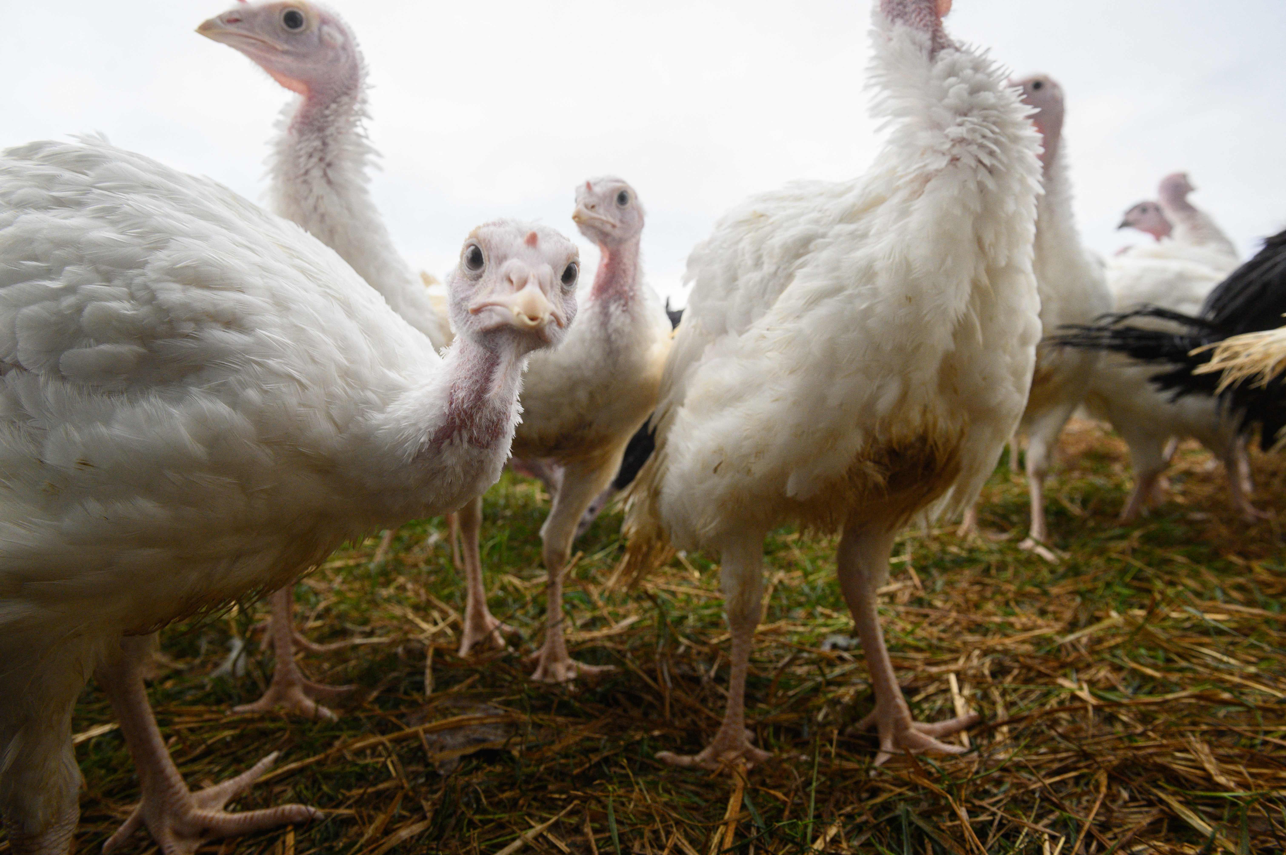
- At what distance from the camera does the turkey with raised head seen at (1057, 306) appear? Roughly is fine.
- 120 cm
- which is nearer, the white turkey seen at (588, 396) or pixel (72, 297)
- pixel (72, 297)
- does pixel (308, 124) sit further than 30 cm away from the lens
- yep
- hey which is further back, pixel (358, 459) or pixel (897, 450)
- pixel (897, 450)
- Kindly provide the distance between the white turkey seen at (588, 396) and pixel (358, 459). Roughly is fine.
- 33 cm
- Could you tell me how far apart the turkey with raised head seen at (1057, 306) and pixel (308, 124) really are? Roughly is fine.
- 100 cm
